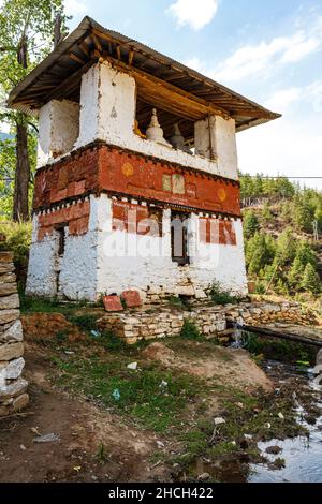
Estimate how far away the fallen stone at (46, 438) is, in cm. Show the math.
Edges: (33, 440), (59, 436)
Physical size ≈ 29.6 cm
Apparent size = √((59 − 33)² + (440 − 436)²) = 26 px
Focal length ≈ 350 px
Depth = focal length × physical size ÷ apparent size = 350 × 29.6 ÷ 26 = 398.5 cm
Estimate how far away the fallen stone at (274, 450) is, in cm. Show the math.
Edges: (265, 449), (281, 449)
Physical size ≈ 20.9 cm
Apparent size = 281 − 265 = 16 px
Depth = focal length × physical size ÷ apparent size = 350 × 20.9 ÷ 16 = 457.2 cm
